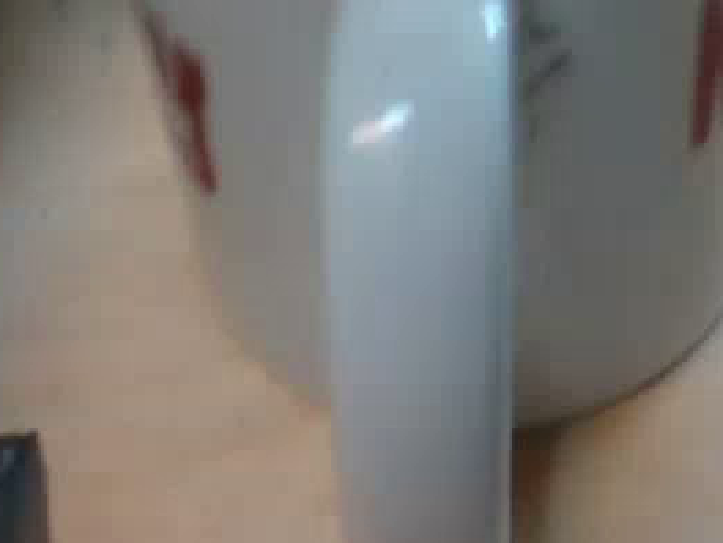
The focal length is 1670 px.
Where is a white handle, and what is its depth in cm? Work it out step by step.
Position in the image: (417, 119)
Opposite edges: (327, 250), (510, 250)
Apparent size = 510 − 327 = 183 px
Real size ≈ 1.6 cm
Distance from the camera = focal length × real size ÷ apparent size = 1670 × 1.6 ÷ 183 = 14.6 cm
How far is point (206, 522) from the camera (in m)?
0.209
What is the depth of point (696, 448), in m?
0.211
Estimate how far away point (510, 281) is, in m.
0.148
